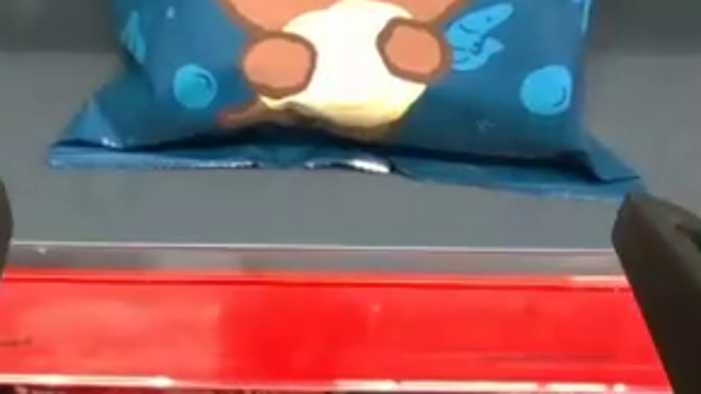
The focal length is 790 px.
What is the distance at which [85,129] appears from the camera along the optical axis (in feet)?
0.949

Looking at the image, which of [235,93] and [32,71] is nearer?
[235,93]

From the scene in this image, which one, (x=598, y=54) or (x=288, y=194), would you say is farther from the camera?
(x=598, y=54)

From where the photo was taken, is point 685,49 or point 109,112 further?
point 685,49

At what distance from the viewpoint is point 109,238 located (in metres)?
0.262

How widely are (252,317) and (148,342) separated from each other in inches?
1.39

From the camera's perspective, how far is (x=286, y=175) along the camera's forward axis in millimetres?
294

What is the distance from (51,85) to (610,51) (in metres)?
0.244

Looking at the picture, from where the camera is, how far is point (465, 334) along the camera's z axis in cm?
26.7

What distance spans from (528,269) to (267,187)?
0.309ft

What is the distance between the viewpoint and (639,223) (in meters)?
0.121

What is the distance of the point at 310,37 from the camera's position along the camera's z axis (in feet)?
0.848

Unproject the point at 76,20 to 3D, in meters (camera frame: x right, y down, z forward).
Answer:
(-0.130, -0.084, 0.372)

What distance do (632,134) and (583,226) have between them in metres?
0.062

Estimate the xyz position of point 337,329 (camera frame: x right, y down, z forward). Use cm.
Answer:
(-0.5, 4.3, 26.3)

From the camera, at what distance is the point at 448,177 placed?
296mm

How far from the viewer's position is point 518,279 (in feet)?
0.876

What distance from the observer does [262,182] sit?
0.291m

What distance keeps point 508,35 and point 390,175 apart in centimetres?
6.4

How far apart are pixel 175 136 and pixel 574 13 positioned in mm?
142

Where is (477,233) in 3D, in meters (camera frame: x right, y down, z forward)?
(0.042, 0.012, 0.277)
